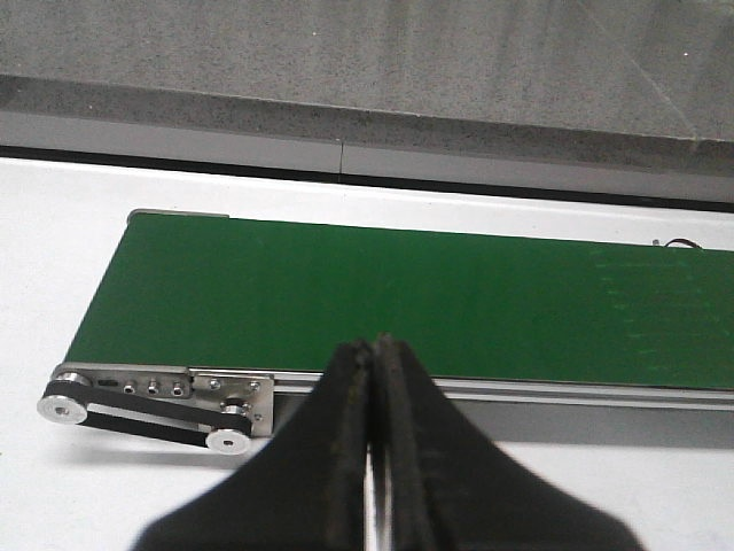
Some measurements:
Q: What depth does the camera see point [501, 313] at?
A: 41.3 centimetres
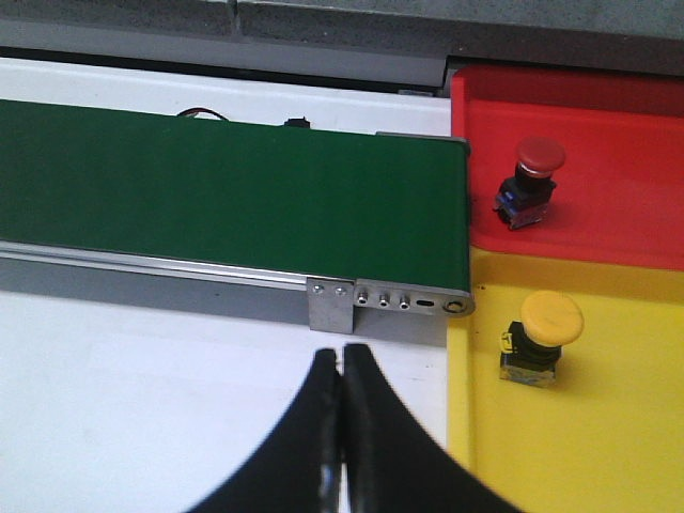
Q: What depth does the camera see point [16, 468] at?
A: 34.2 centimetres
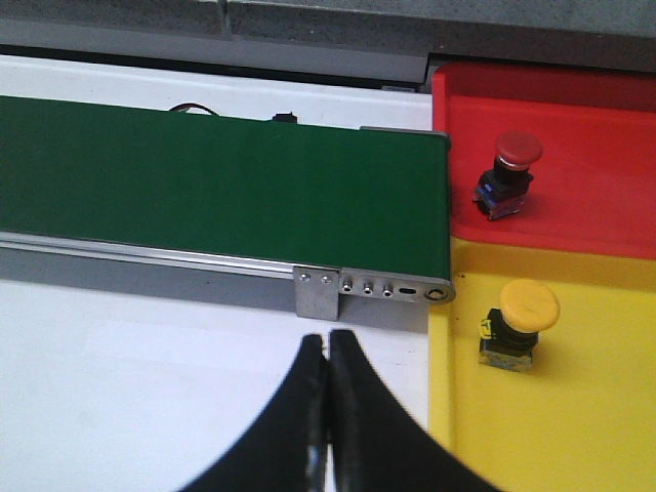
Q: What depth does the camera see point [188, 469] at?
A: 33.4 centimetres
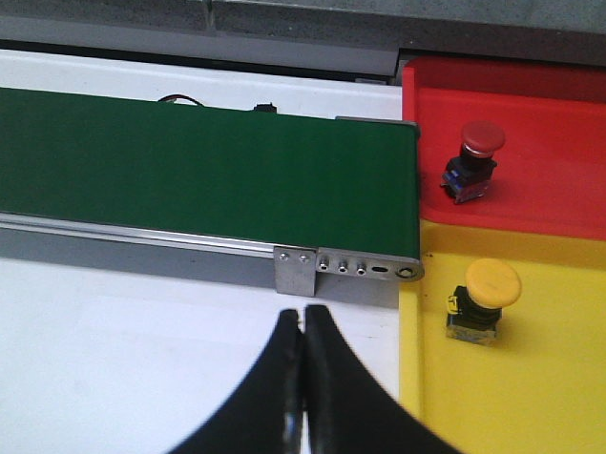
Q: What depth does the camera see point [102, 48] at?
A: 60.6 centimetres
